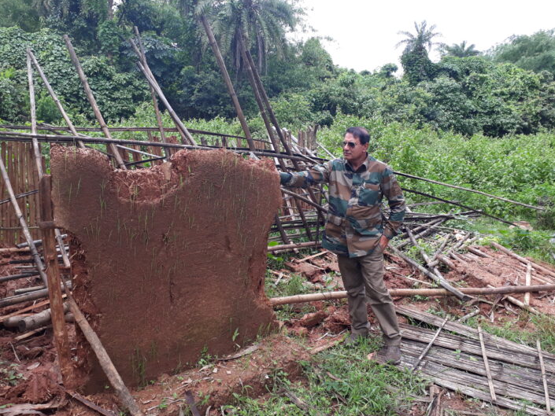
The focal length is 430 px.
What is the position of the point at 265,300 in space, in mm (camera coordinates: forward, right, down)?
(3516, -98, 766)

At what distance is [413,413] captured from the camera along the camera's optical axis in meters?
2.93

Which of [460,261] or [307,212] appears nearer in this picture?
[460,261]

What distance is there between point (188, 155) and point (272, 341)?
1645 mm

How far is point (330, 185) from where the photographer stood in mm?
3660

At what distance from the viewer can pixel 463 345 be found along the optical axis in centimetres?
376

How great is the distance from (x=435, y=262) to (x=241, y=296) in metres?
3.09

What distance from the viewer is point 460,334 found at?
3.98 metres

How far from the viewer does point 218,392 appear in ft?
9.39

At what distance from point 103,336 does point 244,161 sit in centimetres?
155

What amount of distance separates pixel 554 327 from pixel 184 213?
3.63 m

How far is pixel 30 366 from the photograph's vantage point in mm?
3093

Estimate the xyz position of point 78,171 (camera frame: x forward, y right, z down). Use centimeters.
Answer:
(255, -119, -22)

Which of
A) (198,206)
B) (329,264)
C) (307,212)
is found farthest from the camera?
(307,212)

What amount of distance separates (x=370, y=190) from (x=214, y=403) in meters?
1.99

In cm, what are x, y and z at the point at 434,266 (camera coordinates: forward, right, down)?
(535, 196, 74)

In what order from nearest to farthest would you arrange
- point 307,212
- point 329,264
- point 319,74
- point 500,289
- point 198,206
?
point 198,206 → point 500,289 → point 329,264 → point 307,212 → point 319,74

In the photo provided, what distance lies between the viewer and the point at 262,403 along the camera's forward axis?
2906 mm

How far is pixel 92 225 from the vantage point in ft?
8.63

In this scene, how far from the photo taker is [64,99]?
18.4 meters

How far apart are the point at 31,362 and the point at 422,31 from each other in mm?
29026

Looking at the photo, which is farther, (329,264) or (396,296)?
(329,264)

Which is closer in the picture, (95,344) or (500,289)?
(95,344)
